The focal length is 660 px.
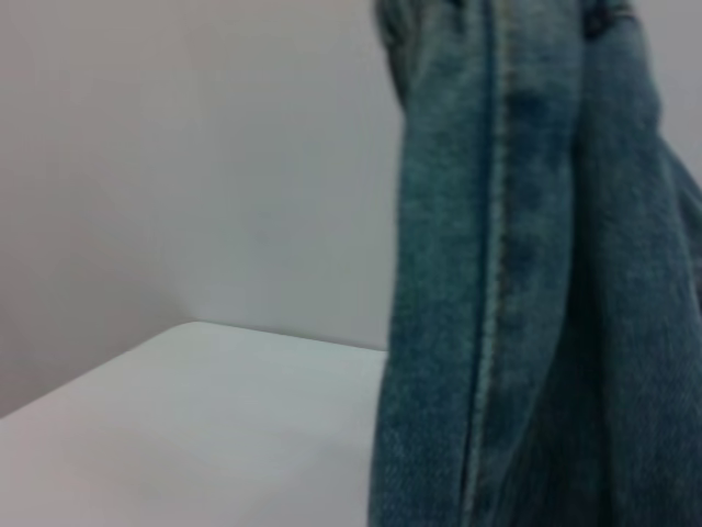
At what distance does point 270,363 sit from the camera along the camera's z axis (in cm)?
57.8

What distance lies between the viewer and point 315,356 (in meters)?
0.570

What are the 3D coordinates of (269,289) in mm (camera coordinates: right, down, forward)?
(-83, 22, 617)

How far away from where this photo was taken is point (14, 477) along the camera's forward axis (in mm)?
488

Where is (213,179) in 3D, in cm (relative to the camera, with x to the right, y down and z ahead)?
(-13.1, -7.8, 60.2)

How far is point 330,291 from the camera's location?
1.854 feet

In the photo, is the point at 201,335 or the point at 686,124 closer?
the point at 686,124

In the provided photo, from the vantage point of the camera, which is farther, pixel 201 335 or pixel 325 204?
pixel 201 335

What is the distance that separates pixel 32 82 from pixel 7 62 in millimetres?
42

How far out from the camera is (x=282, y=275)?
59.7 cm

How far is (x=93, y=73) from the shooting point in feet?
2.090

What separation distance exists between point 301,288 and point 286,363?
0.068 m

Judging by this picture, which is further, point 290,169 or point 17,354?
point 17,354

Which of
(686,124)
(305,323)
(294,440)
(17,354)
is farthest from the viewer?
(17,354)

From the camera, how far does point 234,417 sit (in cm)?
50.0

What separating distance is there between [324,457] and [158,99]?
0.361 metres

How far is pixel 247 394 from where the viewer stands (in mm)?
531

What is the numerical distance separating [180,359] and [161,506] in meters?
0.230

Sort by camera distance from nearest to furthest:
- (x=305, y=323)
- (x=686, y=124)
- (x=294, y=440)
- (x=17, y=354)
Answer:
1. (x=686, y=124)
2. (x=294, y=440)
3. (x=305, y=323)
4. (x=17, y=354)

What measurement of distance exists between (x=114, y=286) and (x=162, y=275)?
92mm

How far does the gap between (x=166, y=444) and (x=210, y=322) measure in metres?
0.225

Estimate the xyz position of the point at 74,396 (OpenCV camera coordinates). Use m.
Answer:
(-0.255, 0.118, 0.600)

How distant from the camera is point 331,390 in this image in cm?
50.8
